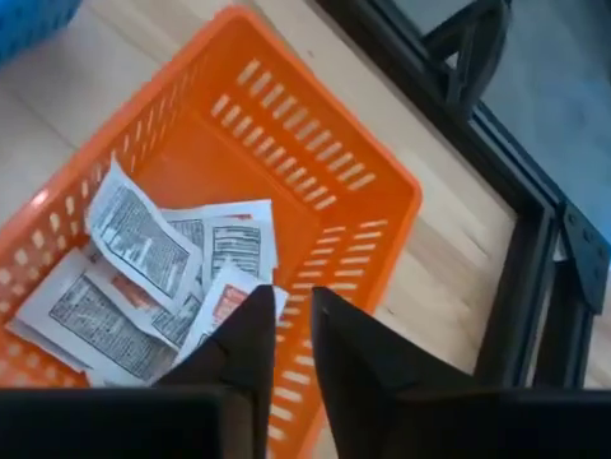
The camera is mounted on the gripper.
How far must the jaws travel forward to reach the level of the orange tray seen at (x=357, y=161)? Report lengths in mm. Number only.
88
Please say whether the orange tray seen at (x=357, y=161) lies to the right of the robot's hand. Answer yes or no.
Yes.
